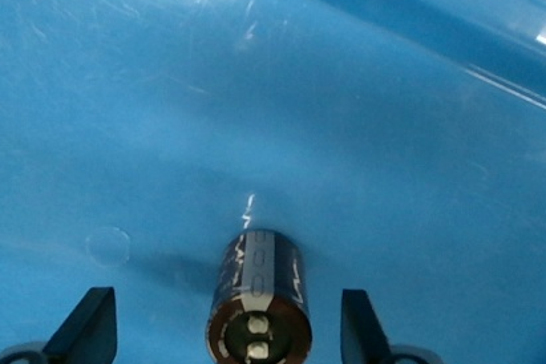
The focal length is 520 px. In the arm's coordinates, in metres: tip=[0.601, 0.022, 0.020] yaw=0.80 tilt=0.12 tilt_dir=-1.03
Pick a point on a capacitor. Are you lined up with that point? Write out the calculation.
Capacitor: pixel (258, 303)
Spot straight below the gripper: (227, 329)
Offset right in the image ≈ 0.012 m
Offset up in the image ≈ 0.020 m
Image right, in the arm's axes = (cos(yaw), sin(yaw)) = (cos(0.80), sin(0.80)) = (0.697, 0.717)
Image up, in the arm's axes = (-sin(yaw), cos(yaw)) = (-0.717, 0.697)
Move = offset right · image right + offset up · image up = 0.012 · (0.697, 0.717) + 0.020 · (-0.717, 0.697) = (-0.006, 0.023) m
Target = tip + move = (0.601, 0.022) + (-0.006, 0.023) = (0.595, 0.045) m
Distance to move = √((-0.006)² + 0.023²) = 0.024 m
Lined up (within 0.02 m)? 0.024 ≥ 0.02, so no
